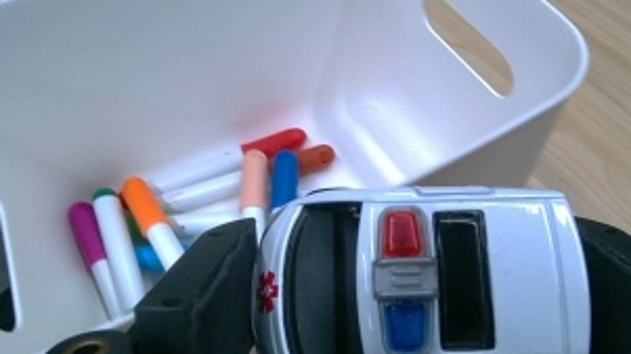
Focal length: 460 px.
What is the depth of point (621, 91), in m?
0.361
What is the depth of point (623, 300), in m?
0.077
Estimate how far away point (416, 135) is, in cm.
32.2
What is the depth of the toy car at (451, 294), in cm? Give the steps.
Physical size ~ 5.9 cm
Opposite edges: (256, 294), (588, 294)
Size in the image = 588 - 256 = 332 px
Depth = focal length * physical size / size in the image = 460 * 5.9 / 332 = 8.2 cm
